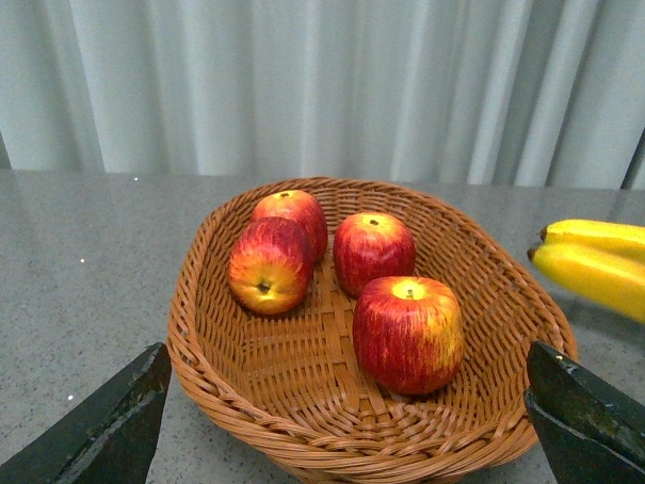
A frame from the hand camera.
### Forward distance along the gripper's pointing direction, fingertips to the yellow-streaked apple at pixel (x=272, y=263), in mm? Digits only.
186

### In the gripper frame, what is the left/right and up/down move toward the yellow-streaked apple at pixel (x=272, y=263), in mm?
left 31 and down 86

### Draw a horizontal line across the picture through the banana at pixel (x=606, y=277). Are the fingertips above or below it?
Below.

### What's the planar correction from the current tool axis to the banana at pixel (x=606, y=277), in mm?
right 227 and down 107

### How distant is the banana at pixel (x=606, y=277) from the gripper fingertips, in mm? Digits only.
321

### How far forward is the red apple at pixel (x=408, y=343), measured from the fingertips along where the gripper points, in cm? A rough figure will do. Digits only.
10

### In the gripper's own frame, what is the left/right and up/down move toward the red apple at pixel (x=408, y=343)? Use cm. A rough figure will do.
right 5 and down 9

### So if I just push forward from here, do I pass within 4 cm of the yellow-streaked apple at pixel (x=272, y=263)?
No.

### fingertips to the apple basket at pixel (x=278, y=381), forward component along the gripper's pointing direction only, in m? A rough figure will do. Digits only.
0.12

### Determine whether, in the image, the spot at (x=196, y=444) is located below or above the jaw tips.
Below.

